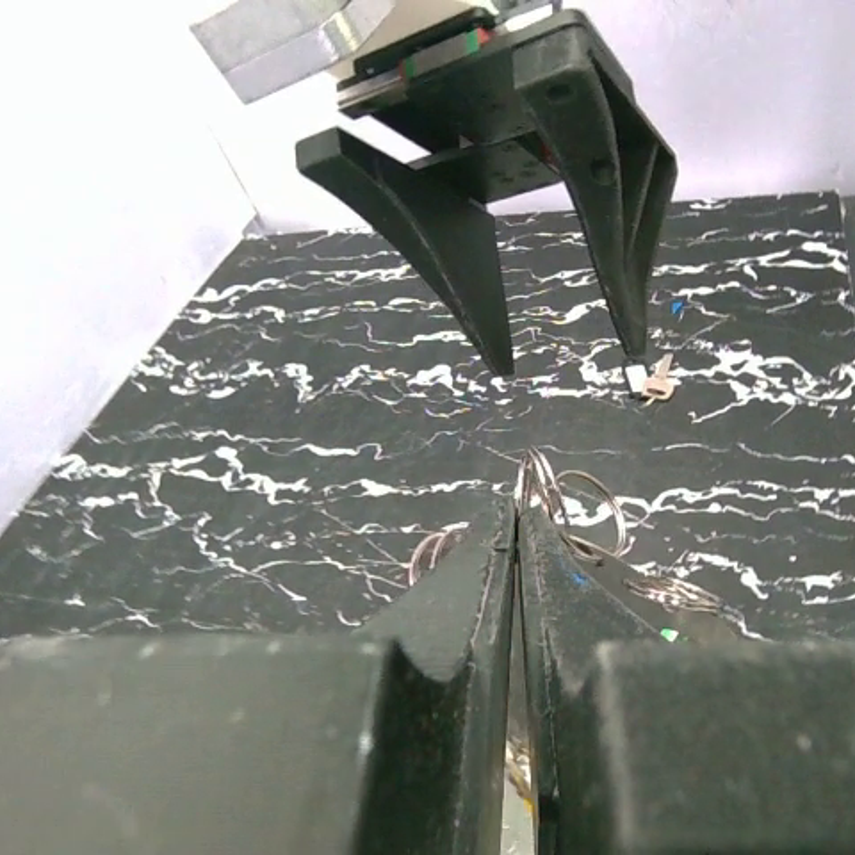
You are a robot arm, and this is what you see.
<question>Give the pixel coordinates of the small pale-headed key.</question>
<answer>(652, 383)</answer>
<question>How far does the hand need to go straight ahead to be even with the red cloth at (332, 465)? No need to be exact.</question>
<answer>The camera can't see the red cloth from here.</answer>
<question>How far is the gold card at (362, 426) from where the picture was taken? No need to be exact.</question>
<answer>No gold card in view, so I can't say.</answer>
